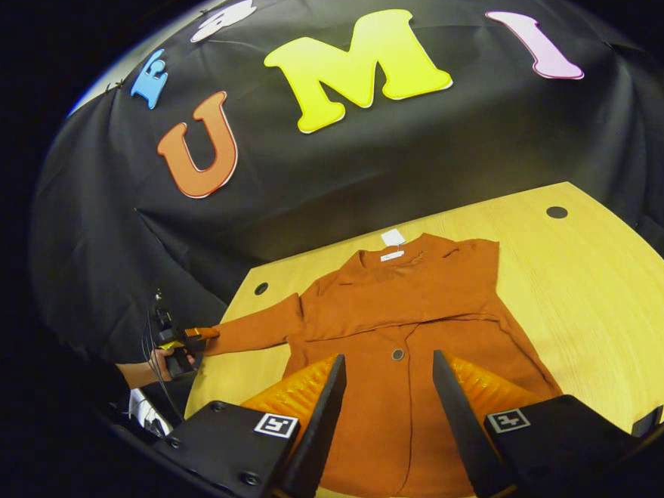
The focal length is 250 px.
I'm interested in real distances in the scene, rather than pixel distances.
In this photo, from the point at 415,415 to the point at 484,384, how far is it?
0.797ft

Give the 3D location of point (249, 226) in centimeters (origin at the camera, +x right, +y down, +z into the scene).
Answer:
(-25.8, -7.9, 72.4)

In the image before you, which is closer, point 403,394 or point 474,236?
point 403,394

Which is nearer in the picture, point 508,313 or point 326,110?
point 508,313

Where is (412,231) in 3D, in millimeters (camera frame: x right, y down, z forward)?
(208, -53, 611)

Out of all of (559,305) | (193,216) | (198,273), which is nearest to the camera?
(559,305)

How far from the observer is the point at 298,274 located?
27.82 inches

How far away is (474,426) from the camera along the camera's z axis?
0.183 feet

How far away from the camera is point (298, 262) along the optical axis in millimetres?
766

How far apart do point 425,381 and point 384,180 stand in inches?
19.39

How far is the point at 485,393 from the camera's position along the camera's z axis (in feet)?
0.249

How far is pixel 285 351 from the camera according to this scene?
0.471 metres

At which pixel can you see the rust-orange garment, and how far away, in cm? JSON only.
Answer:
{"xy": [415, 333], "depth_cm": 35.4}

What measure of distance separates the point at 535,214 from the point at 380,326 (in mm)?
473

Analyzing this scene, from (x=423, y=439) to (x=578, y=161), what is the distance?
0.821 m

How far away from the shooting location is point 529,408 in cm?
4.8

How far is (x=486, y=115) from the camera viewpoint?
38.2 centimetres

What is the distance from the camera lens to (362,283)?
0.517 metres
